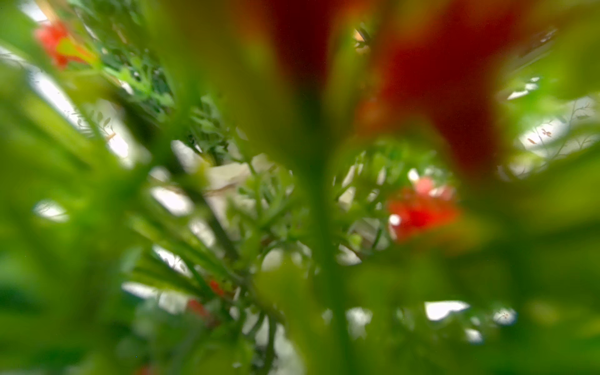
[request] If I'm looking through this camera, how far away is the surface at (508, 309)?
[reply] approximately 2.4 inches
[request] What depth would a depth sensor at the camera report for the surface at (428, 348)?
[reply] approximately 2.7 inches
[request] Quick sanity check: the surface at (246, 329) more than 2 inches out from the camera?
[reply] yep
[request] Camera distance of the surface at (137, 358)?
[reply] approximately 2.9 inches
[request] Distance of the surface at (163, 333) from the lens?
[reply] approximately 2.9 inches
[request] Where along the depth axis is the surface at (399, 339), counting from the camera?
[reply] approximately 3.0 inches
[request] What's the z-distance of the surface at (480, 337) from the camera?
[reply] approximately 2.4 inches
